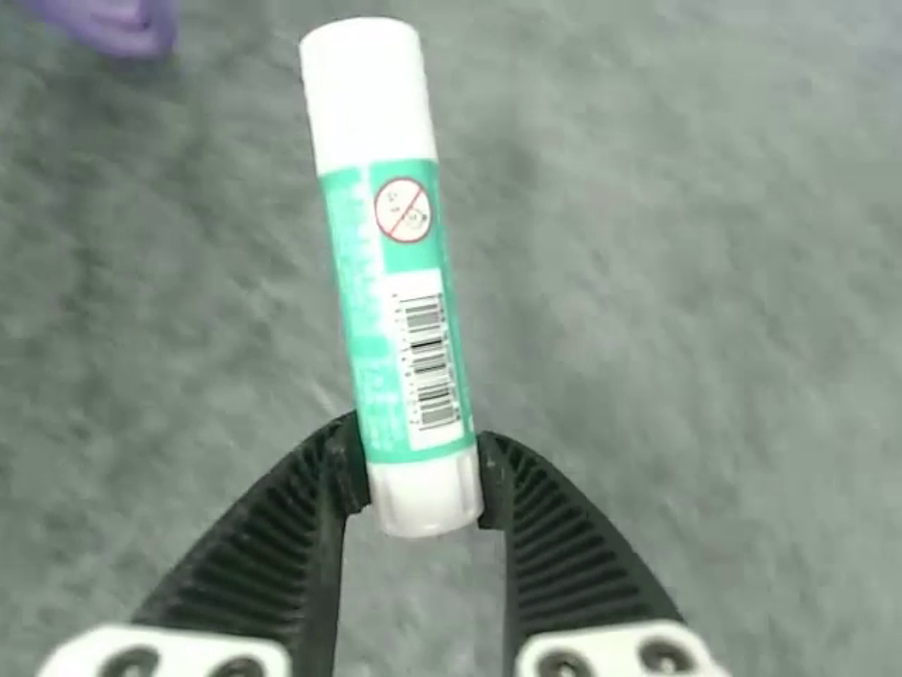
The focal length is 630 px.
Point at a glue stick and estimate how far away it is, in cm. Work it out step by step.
Pixel: (361, 64)
Endpoints: (338, 285), (448, 269)
Size in pixels = sqrt((448 - 338)^2 + (285 - 269)^2) = 111 px
Actual size ≈ 2.1 cm
Distance from the camera = focal length * actual size / size in pixels = 630 * 2.1 / 111 = 11.9 cm
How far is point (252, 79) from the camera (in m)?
0.171
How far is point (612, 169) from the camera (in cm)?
18.7
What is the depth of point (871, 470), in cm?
19.7
